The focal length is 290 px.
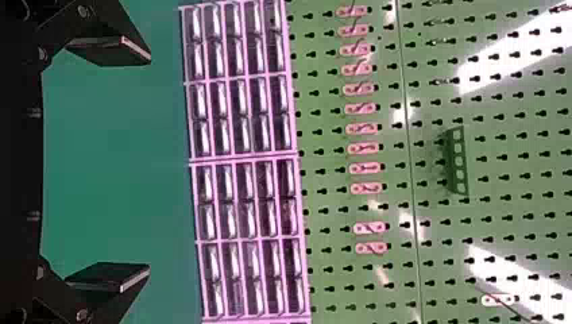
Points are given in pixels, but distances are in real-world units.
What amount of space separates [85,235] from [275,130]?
371 millimetres

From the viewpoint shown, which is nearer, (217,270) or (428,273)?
(217,270)

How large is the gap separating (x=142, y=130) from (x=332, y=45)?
508 millimetres

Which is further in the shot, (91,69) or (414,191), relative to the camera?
(414,191)

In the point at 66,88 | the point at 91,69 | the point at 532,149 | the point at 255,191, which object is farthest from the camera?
the point at 532,149

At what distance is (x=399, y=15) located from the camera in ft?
2.38

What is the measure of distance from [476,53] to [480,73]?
51 mm

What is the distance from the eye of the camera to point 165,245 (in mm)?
488

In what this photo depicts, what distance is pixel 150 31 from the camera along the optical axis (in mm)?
493

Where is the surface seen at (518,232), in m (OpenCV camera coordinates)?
(0.565, 0.167, 0.703)

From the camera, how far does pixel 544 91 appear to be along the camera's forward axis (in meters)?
0.70

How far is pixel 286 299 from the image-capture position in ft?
1.93

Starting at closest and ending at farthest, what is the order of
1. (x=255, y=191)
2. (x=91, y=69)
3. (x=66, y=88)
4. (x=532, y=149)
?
1. (x=66, y=88)
2. (x=91, y=69)
3. (x=255, y=191)
4. (x=532, y=149)

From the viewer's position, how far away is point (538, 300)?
702 millimetres

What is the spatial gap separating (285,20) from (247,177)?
327mm

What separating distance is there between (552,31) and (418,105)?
36.4cm

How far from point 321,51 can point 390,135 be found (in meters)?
0.27

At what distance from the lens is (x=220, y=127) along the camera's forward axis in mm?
600

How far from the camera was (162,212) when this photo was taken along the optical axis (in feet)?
1.61

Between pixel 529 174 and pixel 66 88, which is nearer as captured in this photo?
pixel 66 88

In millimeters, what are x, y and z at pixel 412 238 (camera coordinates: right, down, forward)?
(310, 183, 722)

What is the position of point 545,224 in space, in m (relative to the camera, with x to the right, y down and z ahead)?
(0.627, 0.146, 0.699)

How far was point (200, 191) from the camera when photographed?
23.62 inches
